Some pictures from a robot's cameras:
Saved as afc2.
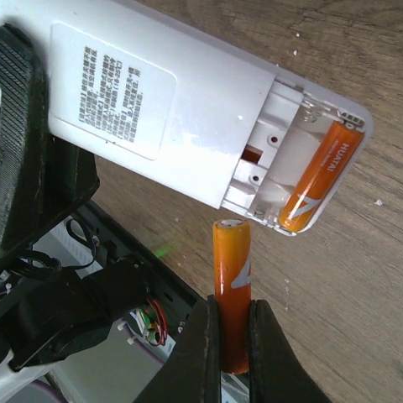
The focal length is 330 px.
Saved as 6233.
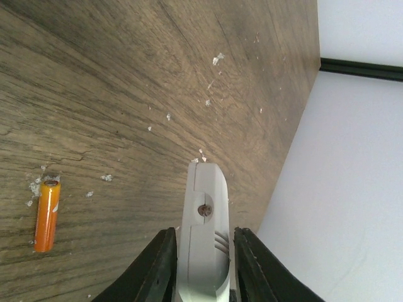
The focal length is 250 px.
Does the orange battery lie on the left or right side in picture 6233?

Left.

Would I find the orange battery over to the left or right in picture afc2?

Right.

